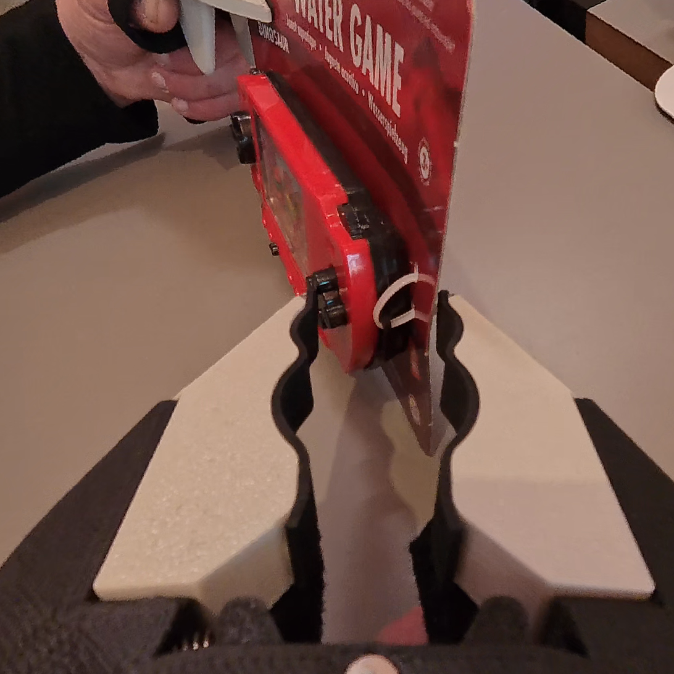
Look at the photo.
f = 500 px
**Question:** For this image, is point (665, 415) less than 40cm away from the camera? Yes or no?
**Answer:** Yes

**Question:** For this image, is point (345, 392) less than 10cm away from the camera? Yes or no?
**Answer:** No

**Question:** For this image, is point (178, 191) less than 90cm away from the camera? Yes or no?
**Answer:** Yes

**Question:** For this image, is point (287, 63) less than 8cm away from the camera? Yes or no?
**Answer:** No

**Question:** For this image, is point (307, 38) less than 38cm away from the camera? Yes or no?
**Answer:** Yes

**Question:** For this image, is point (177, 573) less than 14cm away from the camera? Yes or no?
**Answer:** Yes

